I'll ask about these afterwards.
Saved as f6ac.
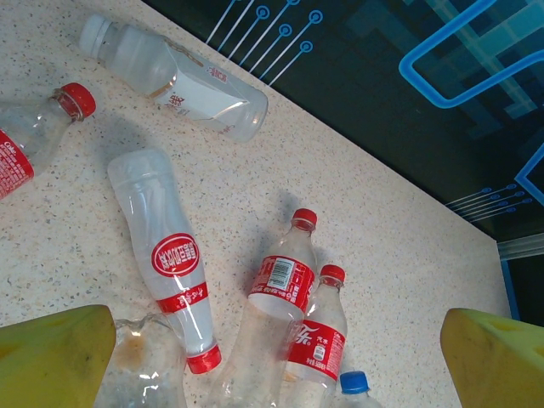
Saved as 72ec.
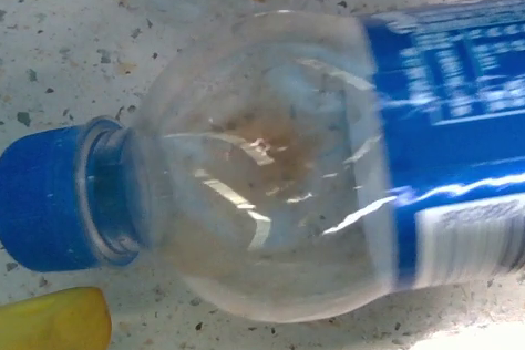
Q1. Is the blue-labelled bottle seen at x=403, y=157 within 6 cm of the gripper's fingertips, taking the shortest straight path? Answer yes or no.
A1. Yes.

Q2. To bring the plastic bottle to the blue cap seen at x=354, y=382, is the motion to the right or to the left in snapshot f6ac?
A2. right

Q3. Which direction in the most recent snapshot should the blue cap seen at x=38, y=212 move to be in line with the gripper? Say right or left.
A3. right

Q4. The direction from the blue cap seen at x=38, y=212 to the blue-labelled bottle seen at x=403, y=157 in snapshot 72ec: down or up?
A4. up

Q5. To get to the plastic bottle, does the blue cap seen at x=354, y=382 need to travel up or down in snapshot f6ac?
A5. up

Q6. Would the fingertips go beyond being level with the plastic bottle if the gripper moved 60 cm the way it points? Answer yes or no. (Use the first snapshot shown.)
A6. Yes.

